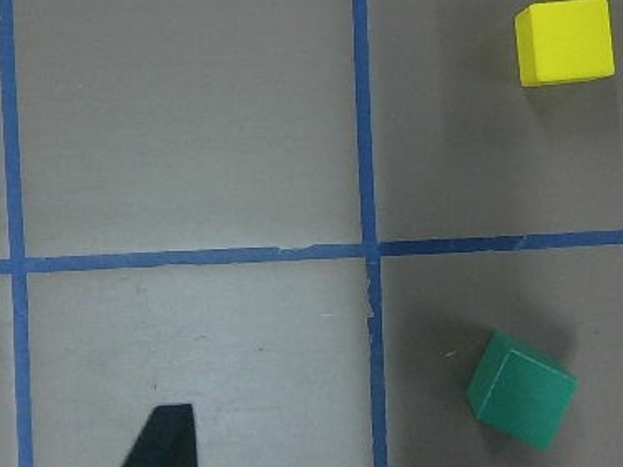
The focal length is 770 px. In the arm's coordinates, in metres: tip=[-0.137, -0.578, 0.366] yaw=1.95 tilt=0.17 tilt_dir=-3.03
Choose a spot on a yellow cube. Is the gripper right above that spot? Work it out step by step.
Yellow cube: at (564, 39)
Where the gripper would land: (365, 250)
Error right in the image ≈ 0.125 m
Error up in the image ≈ 0.133 m
Image right, in the arm's axes = (cos(yaw), sin(yaw)) = (cos(1.95), sin(1.95)) = (-0.370, 0.929)
Image up, in the arm's axes = (-sin(yaw), cos(yaw)) = (-0.929, -0.370)
Move = error right × image right + error up × image up = 0.125 × (-0.370, 0.929) + 0.133 × (-0.929, -0.370) = (-0.170, 0.067) m
Goal = tip + move = (-0.137, -0.578) + (-0.170, 0.067) = (-0.307, -0.511) m
Length of the move = √((-0.170)² + 0.067²) = 0.183 m
Lined up (within 0.02 m)? 0.183 ≥ 0.02, so no
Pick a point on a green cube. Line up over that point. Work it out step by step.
Green cube: at (522, 393)
Where the gripper would land: (365, 250)
Error right in the image ≈ 0.094 m
Error up in the image ≈ -0.086 m
Image right, in the arm's axes = (cos(yaw), sin(yaw)) = (cos(1.95), sin(1.95)) = (-0.370, 0.929)
Image up, in the arm's axes = (-sin(yaw), cos(yaw)) = (-0.929, -0.370)
Move = error right × image right + error up × image up = 0.094 × (-0.370, 0.929) + (-0.086) × (-0.929, -0.370) = (0.045, 0.119) m
Goal = tip + move = (-0.137, -0.578) + (0.045, 0.119) = (-0.092, -0.459) m
Length of the move = √(0.045² + 0.119²) = 0.127 m
Lined up already (within 0.02 m)? 0.127 ≥ 0.02, so no
